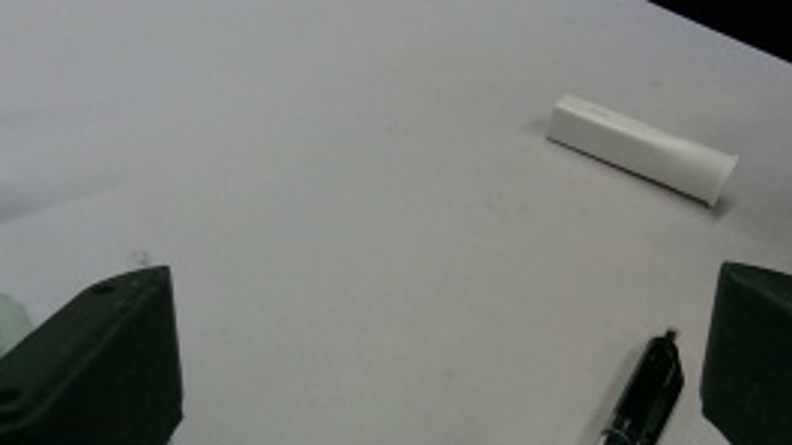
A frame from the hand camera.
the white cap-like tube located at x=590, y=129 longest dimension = 0.09 metres
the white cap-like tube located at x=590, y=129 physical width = 0.02 metres
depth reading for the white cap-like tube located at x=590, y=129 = 0.32 metres
